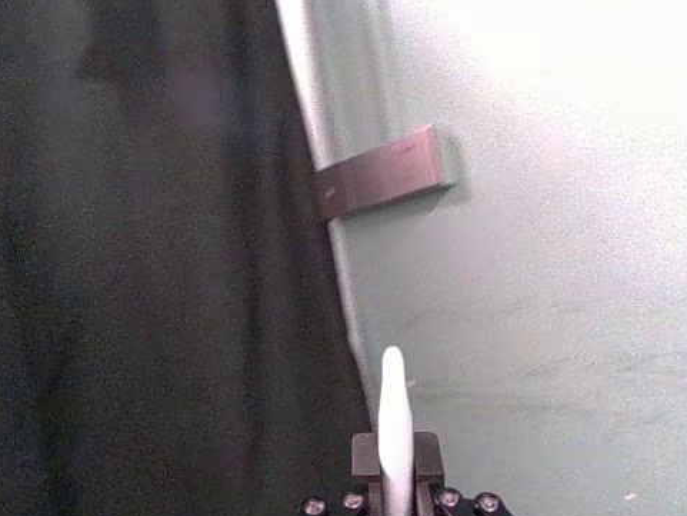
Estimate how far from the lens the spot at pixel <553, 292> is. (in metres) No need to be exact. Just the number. 0.74
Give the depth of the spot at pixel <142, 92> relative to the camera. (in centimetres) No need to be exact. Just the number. 90
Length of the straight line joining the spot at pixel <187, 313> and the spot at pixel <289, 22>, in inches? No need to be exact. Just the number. 22
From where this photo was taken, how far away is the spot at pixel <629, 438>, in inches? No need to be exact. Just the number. 27
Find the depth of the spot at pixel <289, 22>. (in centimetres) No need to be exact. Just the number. 102
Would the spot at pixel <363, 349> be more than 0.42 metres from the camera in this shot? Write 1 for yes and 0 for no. 1
